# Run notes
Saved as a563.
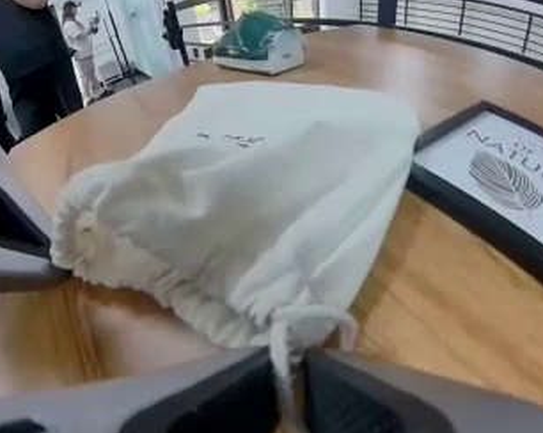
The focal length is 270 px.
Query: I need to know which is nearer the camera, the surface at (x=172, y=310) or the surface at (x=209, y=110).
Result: The surface at (x=172, y=310)
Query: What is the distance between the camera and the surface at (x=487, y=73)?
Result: Around 13.9 inches
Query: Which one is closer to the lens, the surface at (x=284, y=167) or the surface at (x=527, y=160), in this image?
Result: The surface at (x=284, y=167)
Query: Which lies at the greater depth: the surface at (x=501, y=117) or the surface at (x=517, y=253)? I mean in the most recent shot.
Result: The surface at (x=501, y=117)
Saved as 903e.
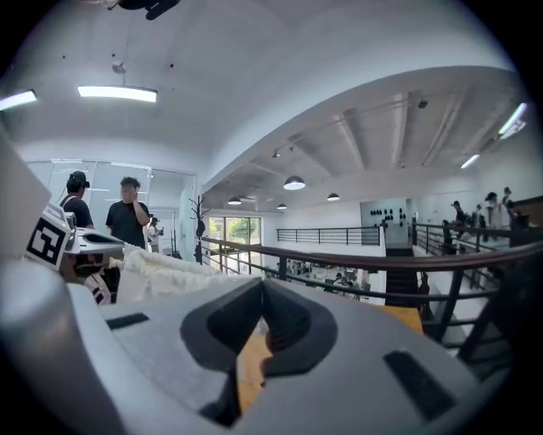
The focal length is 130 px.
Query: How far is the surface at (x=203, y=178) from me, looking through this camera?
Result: Around 100.2 inches
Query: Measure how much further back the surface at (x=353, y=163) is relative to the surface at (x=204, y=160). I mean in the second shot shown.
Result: Around 75.2 inches
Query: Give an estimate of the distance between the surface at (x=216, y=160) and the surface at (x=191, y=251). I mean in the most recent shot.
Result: Around 76.0 inches
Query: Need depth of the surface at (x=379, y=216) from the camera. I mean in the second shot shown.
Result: Around 203.6 inches
